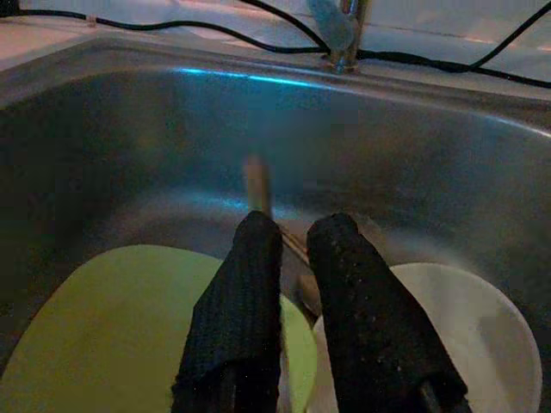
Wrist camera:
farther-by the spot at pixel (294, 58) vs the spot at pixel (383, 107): 0.05 meters
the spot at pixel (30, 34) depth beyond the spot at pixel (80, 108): 0.07 meters
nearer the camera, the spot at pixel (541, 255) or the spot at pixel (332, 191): the spot at pixel (541, 255)
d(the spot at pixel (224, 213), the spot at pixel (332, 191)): 0.13 meters
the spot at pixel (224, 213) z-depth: 0.40 meters
